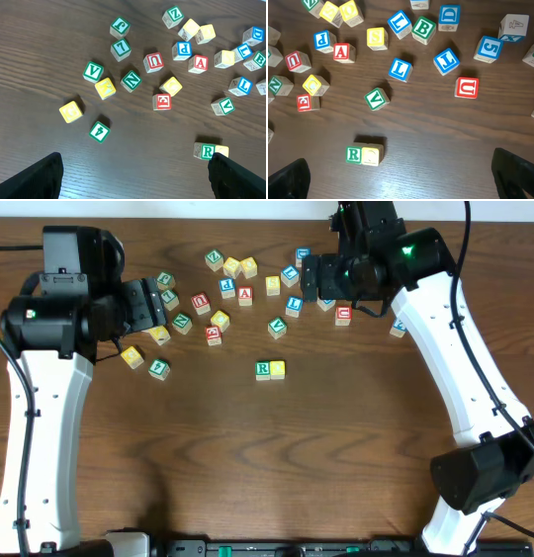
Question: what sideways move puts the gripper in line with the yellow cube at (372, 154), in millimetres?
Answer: 38 mm left.

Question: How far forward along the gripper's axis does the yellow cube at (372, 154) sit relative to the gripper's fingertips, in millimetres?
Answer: 176 mm.

